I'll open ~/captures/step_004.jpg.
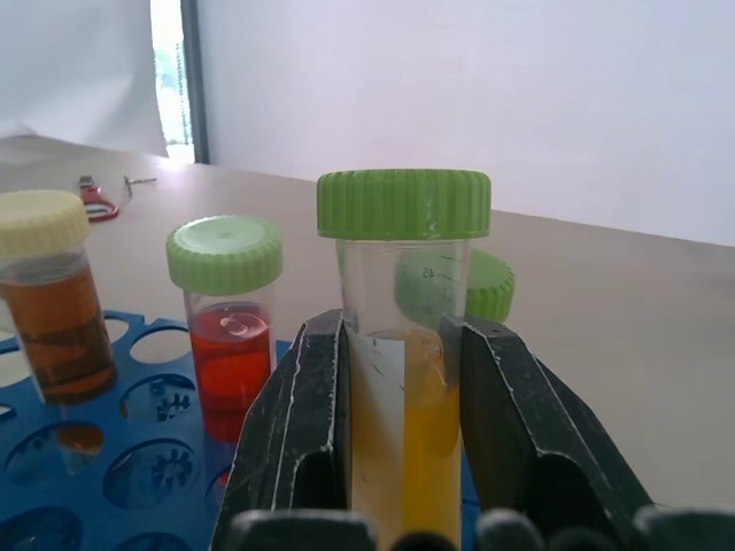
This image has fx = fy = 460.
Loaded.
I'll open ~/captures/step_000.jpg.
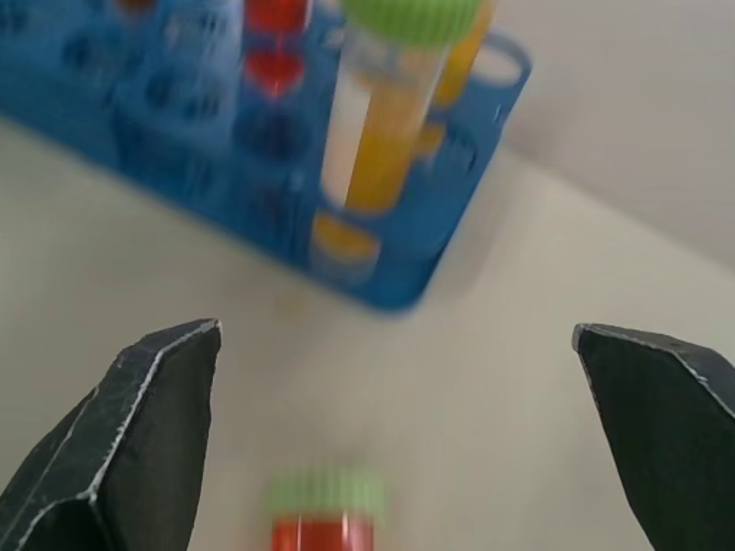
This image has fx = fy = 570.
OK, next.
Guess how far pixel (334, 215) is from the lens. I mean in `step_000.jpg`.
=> 19.7 centimeters
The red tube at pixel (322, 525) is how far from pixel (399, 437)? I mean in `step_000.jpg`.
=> 4.5 centimeters
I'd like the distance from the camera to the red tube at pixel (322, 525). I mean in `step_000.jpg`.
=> 15.3 centimeters
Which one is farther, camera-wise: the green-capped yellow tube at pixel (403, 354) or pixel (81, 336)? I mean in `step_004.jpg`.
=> pixel (81, 336)
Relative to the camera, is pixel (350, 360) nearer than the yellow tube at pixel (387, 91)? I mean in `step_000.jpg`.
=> no
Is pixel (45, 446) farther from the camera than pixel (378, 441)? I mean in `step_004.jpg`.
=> yes
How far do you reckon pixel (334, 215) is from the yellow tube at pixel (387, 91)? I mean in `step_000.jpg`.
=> 5.5 centimeters
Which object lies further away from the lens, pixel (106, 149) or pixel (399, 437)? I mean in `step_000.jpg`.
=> pixel (106, 149)
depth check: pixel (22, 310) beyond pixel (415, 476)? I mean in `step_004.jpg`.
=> yes
